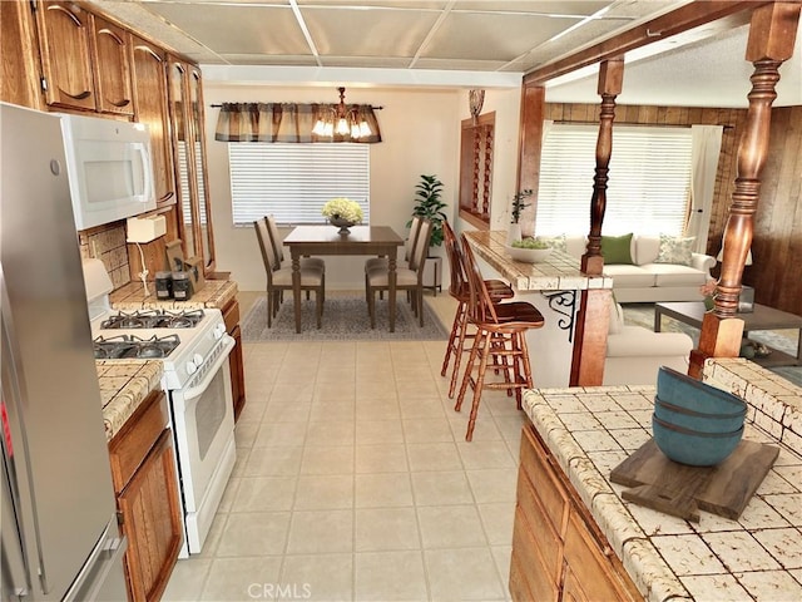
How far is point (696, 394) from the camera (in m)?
1.189
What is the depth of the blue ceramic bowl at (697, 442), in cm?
119.8
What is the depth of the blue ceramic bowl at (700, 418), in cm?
117.5
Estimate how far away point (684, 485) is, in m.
1.180
